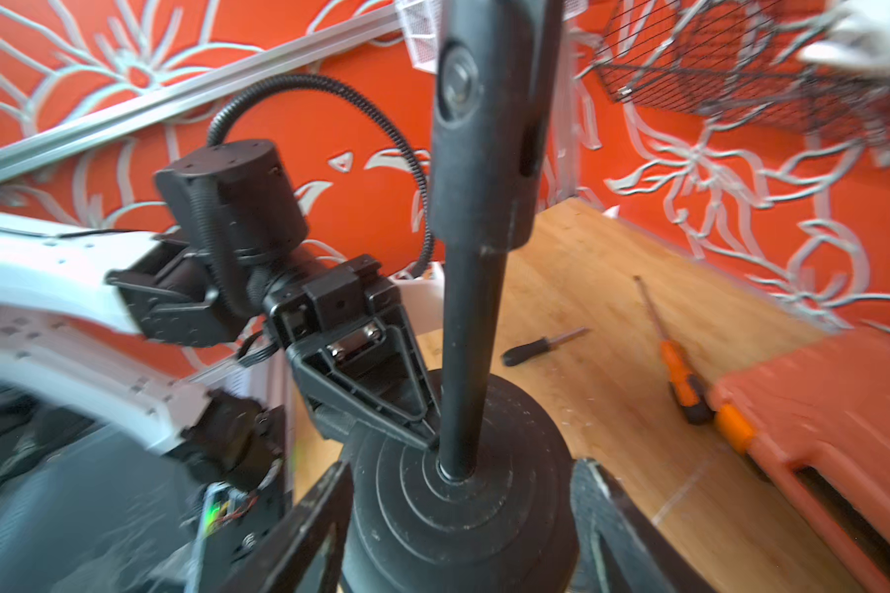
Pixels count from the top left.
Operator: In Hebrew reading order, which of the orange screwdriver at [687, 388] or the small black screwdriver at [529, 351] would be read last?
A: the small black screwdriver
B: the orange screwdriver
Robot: A
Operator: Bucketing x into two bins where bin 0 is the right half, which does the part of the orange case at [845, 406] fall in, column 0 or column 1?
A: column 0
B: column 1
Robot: A
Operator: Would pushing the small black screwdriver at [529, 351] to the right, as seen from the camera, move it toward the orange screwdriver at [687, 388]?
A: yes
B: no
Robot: A
